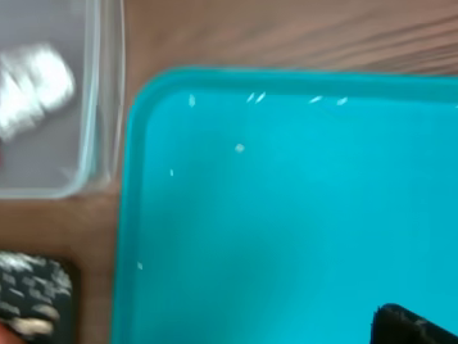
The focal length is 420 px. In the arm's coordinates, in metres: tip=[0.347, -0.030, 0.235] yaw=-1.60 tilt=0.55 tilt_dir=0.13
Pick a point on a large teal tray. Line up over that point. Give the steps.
Large teal tray: at (336, 193)
Spot straight below the gripper: (201, 241)
Error right in the picture ≈ 0.105 m
Error up in the picture ≈ 0.038 m
Picture right, in the arm's axes = (cos(yaw), sin(yaw)) = (cos(-1.60), sin(-1.60)) = (-0.029, -1.000)
Picture up, in the arm's axes = (-sin(yaw), cos(yaw)) = (1.000, -0.029)
Move = error right × picture right + error up × picture up = 0.105 × (-0.029, -1.000) + 0.038 × (1.000, -0.029) = (0.035, -0.106) m
Target = tip + move = (0.347, -0.030) + (0.035, -0.106) = (0.382, -0.136) m
Distance to move = √(0.035² + (-0.106)²) = 0.112 m
Lined up already (within 0.02 m)? 0.112 ≥ 0.02, so no
